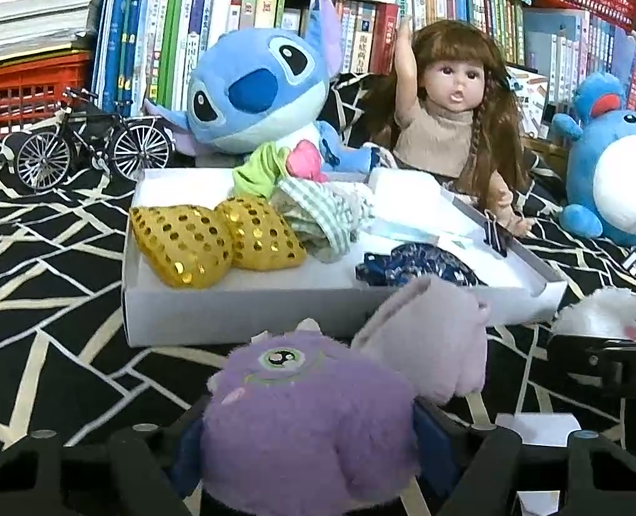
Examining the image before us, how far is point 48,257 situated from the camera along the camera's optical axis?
30.9 centimetres

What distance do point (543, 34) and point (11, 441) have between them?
76.7cm

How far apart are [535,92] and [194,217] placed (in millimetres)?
545

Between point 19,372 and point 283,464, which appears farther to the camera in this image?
point 19,372

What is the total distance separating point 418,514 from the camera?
0.556 feet

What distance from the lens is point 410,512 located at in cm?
17.0

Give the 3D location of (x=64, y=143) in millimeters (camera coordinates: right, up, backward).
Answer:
(-271, 128, -440)

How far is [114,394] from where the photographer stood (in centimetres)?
20.5

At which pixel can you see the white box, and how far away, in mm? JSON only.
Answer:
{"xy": [233, 312], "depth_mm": 246}

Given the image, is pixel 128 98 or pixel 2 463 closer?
pixel 2 463

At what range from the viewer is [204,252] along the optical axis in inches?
11.33

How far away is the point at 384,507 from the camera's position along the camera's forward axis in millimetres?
171

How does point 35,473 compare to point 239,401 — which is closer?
point 35,473

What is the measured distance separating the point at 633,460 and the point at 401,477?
6.8cm

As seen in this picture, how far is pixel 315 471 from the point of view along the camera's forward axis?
0.113m

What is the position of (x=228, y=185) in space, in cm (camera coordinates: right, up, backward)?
(-8.3, 6.9, -43.0)

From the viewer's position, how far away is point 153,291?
22.8cm

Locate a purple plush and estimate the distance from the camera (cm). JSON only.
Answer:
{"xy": [308, 431], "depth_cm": 11.6}

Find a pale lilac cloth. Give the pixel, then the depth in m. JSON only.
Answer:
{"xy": [433, 337], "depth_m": 0.210}

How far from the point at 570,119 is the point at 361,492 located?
1.947 ft
